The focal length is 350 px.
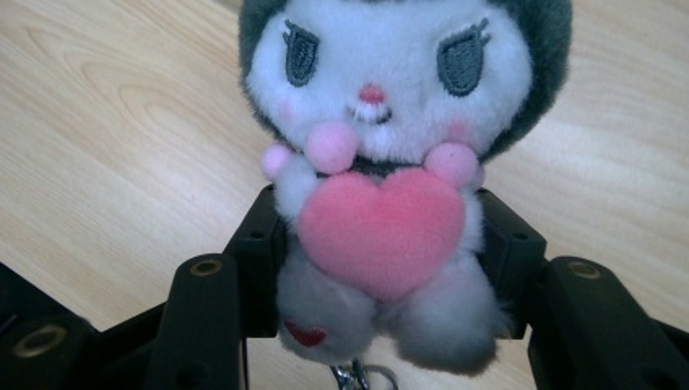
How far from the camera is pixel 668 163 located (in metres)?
0.19

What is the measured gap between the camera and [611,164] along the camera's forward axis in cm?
19.5

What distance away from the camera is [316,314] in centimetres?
7.1

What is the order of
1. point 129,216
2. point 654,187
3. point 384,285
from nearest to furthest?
point 384,285, point 654,187, point 129,216

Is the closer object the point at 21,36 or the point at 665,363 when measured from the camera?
the point at 665,363

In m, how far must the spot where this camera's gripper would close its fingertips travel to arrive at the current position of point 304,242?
0.04

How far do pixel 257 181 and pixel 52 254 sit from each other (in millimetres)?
143

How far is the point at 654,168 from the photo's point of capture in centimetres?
19.4

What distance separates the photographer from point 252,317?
0.08 meters

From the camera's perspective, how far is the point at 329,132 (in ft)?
0.23

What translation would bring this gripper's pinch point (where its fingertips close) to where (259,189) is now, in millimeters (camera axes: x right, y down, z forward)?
(-60, -10, 101)

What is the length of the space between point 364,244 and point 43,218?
0.25m

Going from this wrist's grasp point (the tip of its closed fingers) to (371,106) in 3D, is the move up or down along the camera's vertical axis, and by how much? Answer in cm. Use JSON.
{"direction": "up", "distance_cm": 2.3}

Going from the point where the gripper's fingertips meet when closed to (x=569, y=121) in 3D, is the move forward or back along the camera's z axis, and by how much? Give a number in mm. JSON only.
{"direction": "forward", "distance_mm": 85}

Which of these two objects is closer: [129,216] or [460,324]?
[460,324]

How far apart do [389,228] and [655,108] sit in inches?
8.41

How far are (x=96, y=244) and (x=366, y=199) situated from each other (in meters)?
0.23

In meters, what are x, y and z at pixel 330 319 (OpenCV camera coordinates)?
(-0.003, 0.025, 0.070)

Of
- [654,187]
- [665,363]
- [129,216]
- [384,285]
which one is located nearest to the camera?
[665,363]

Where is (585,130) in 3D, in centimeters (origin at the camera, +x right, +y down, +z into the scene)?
(13.6, -3.6, 19.7)

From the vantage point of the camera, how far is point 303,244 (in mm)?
73

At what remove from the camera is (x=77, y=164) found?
224 millimetres

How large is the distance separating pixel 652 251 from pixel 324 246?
0.21 meters

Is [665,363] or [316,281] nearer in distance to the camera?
[665,363]

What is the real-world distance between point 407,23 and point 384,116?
17 mm

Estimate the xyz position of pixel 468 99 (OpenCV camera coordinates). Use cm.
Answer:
(2.4, -1.8, 6.7)

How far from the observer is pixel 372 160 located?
0.243ft
